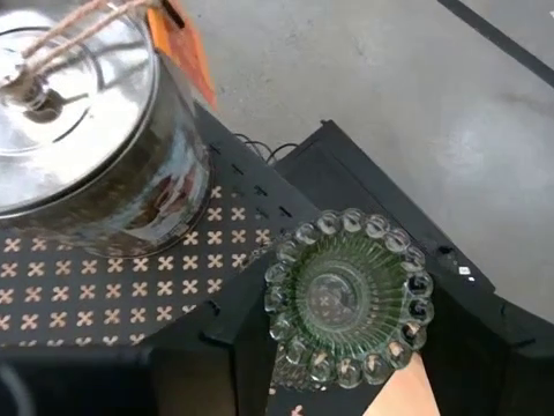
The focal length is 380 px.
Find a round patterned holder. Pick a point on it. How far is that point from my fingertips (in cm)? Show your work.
Where the fingertips would meet: at (349, 271), depth ≈ 10.9 cm
Round patterned holder: at (349, 304), depth ≈ 9.2 cm
Forward = object depth − fingertip depth = 9.2 − 10.9 = -1.7 cm
Right of the fingertips ≈ -0.2 cm
Down from the fingertips ≈ 0.5 cm
Straight-line distance = √(forward² + right² + down²) = √((-1.7)² + (-0.2)² + 0.5²) = 1.8 cm
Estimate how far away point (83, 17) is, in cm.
10.1
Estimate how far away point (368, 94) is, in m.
1.290
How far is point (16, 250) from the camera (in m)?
0.168
